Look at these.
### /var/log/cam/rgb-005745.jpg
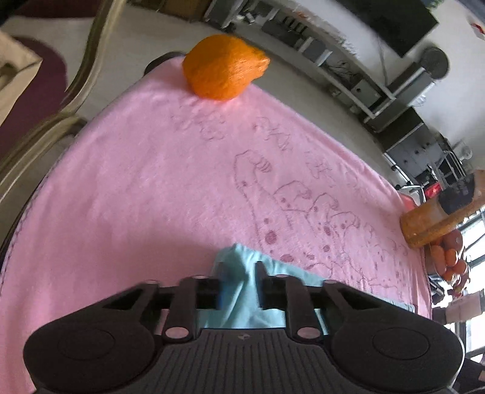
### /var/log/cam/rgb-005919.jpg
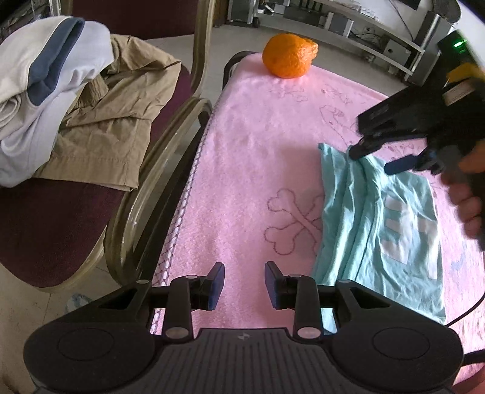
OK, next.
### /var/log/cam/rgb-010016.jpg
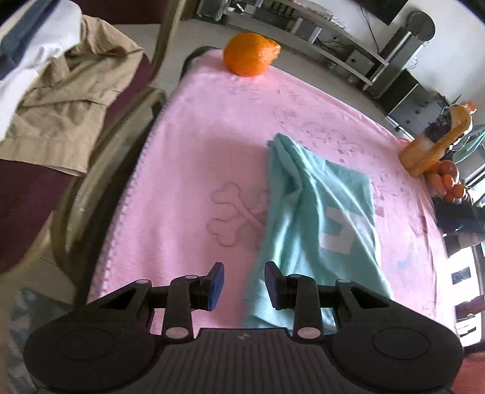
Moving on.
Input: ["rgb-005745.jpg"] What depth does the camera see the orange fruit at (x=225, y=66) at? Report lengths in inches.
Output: about 8.8 inches
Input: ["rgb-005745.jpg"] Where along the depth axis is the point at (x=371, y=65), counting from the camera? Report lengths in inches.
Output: about 60.7 inches
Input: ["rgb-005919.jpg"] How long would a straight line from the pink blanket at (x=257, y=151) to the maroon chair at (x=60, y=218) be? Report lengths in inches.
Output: about 9.0 inches
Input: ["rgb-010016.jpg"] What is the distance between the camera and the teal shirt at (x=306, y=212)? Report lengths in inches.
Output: about 9.5 inches
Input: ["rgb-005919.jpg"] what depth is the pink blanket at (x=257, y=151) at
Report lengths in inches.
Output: about 10.6 inches
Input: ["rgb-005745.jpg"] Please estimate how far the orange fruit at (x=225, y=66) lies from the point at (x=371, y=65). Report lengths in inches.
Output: about 86.1 inches
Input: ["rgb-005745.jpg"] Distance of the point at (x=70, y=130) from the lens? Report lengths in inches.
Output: about 6.7 inches
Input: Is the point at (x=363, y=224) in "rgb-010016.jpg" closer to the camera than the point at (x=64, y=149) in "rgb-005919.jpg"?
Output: no
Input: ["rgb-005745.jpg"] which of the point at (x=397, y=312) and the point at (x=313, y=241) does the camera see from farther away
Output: the point at (x=313, y=241)
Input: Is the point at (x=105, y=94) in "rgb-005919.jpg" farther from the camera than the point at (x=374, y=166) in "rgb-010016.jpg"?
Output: no
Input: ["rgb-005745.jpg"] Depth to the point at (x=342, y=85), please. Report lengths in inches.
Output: about 65.3 inches
